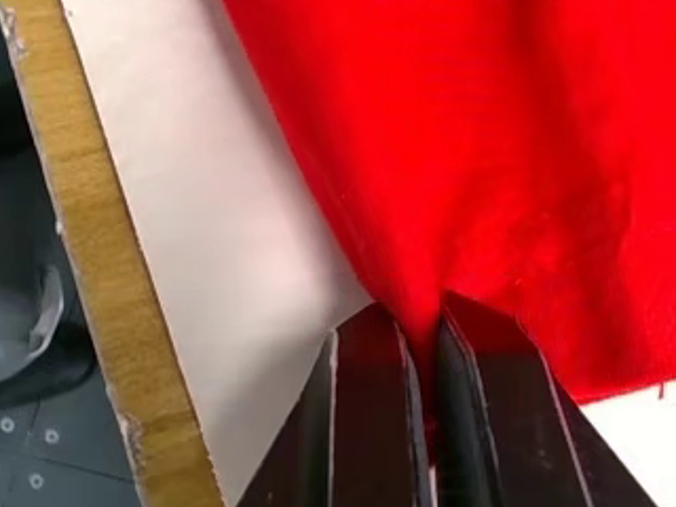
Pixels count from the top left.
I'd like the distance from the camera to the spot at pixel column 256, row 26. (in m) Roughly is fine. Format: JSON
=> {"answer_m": 0.11}
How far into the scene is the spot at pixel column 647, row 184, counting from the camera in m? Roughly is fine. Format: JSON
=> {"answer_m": 0.10}
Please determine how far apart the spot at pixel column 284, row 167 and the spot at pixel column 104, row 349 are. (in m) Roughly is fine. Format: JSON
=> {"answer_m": 0.03}
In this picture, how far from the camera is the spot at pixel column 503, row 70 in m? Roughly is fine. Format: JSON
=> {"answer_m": 0.11}
